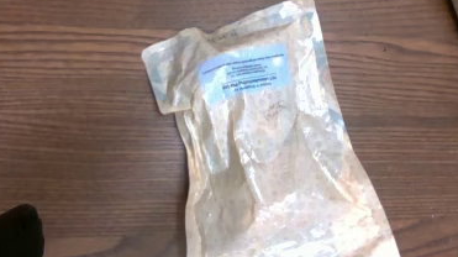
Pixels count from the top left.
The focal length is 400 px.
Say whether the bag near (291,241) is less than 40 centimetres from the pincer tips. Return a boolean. true
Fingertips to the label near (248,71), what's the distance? ~217 millimetres
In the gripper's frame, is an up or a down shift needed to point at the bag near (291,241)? down
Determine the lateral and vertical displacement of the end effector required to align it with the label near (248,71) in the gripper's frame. 2 millimetres to the right, then 52 millimetres down
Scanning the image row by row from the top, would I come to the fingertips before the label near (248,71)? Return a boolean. false
